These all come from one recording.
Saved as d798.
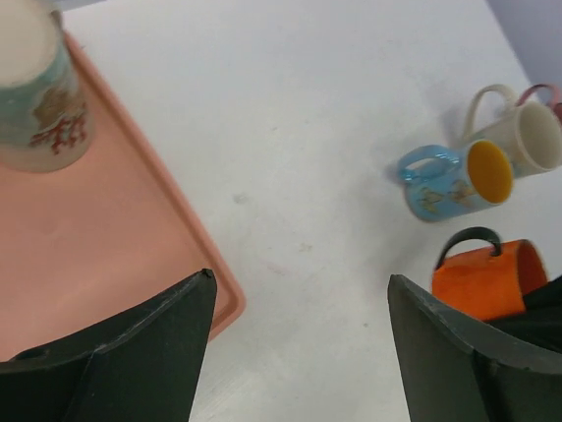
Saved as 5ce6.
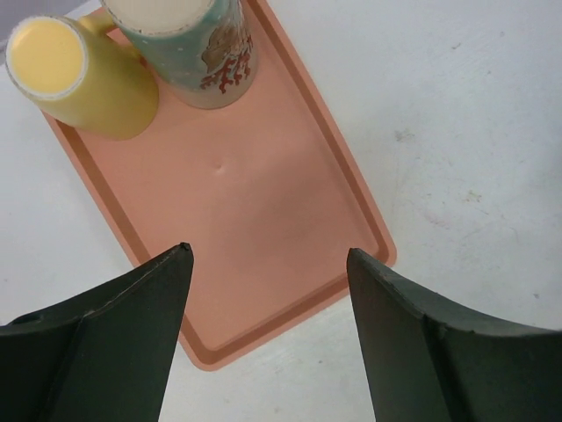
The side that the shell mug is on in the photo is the left.
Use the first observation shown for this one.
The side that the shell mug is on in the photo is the right.
